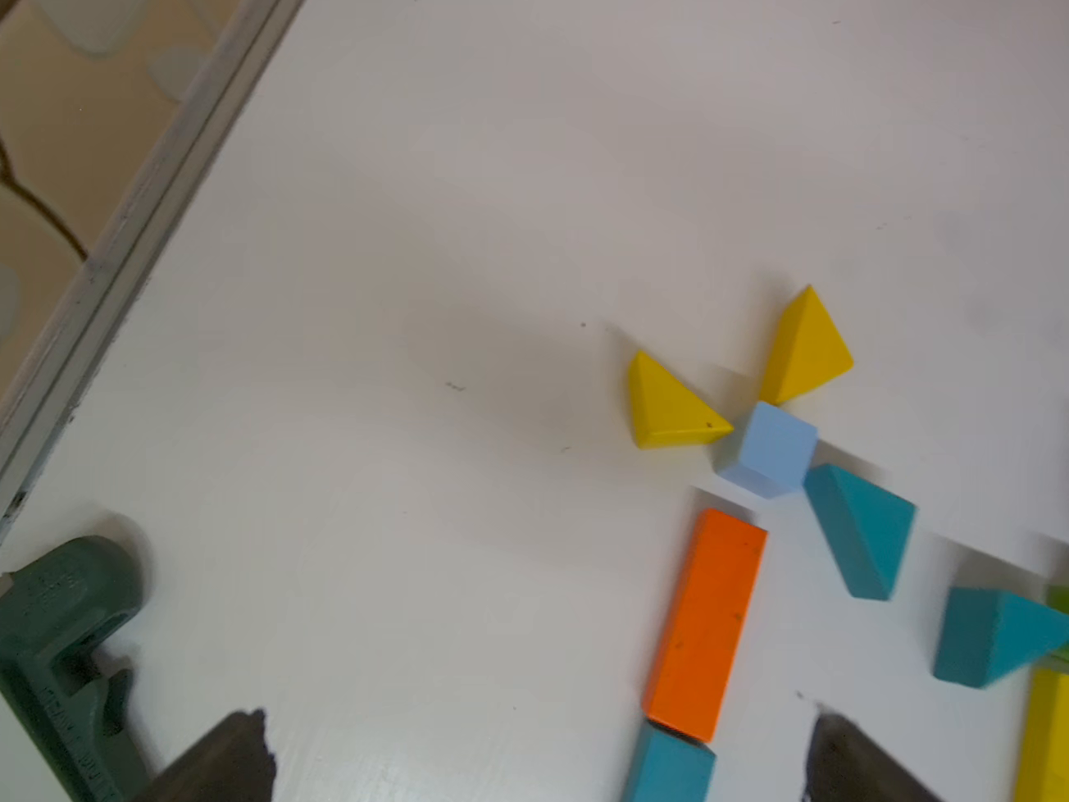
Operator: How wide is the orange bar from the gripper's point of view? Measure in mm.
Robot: 31
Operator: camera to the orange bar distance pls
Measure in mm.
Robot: 232
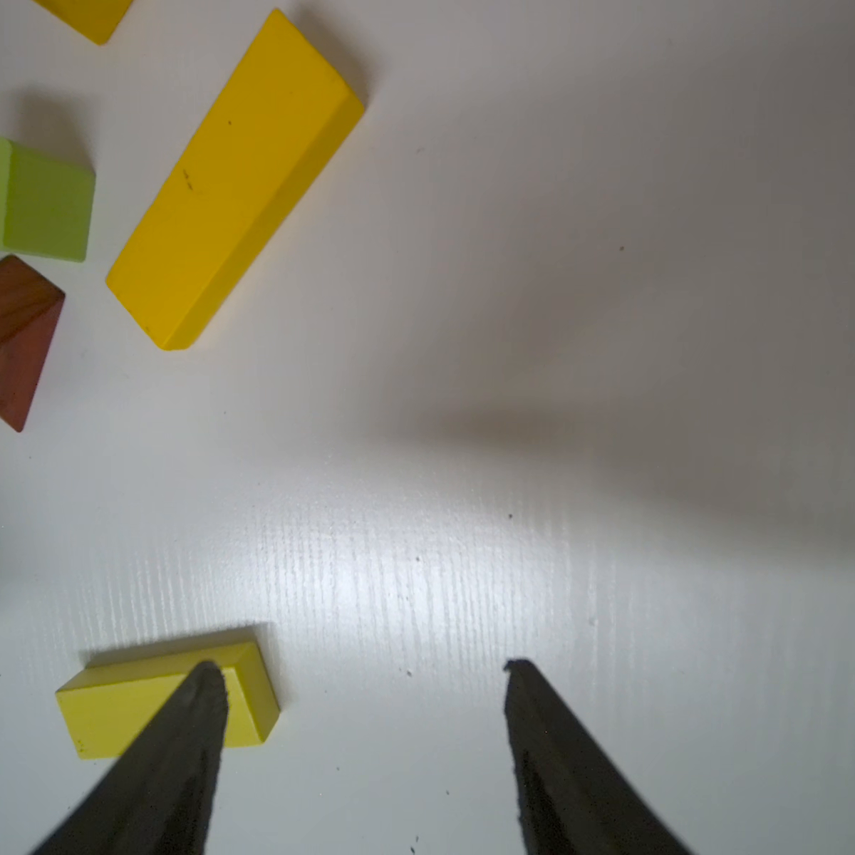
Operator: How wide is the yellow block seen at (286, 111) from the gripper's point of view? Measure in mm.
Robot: 32
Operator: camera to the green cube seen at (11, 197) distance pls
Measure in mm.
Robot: 142
